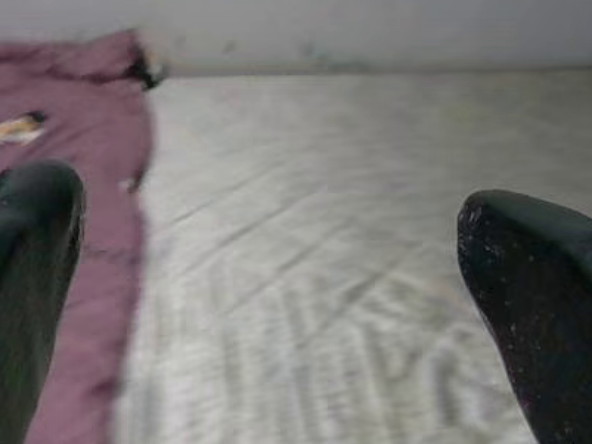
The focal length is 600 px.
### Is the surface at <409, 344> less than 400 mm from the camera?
No

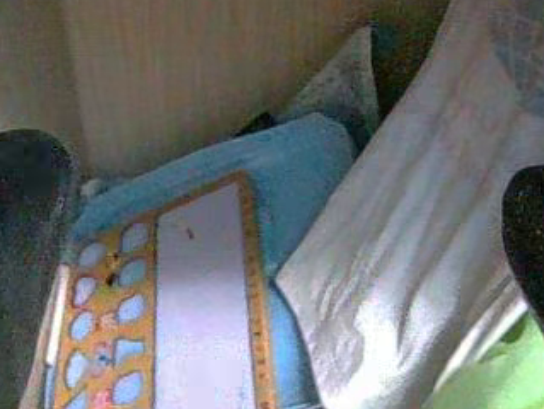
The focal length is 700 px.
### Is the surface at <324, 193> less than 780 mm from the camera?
Yes

